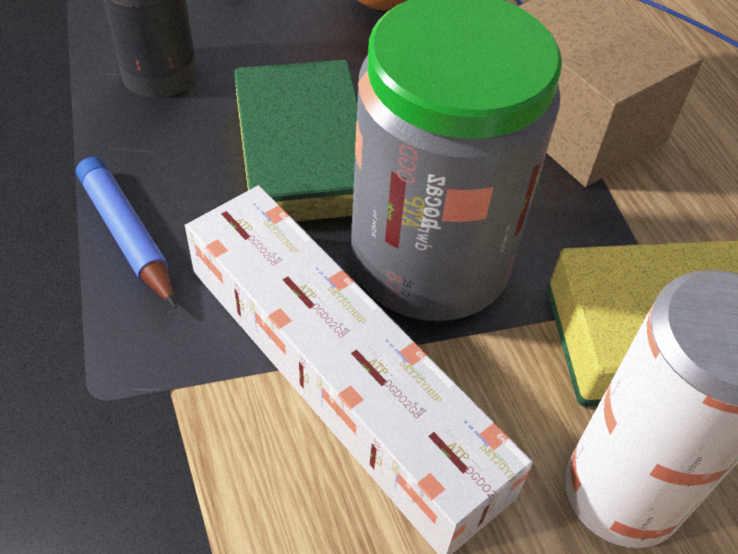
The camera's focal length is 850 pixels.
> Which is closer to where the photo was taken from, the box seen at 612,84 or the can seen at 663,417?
The can, I think.
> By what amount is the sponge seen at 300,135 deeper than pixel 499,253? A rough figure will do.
8 cm, approximately.
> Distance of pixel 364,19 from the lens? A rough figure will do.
I'd estimate 58 cm.
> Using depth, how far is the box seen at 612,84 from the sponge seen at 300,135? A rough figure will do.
Best guess: 17 cm.
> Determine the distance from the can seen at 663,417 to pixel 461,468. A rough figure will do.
About 9 cm apart.
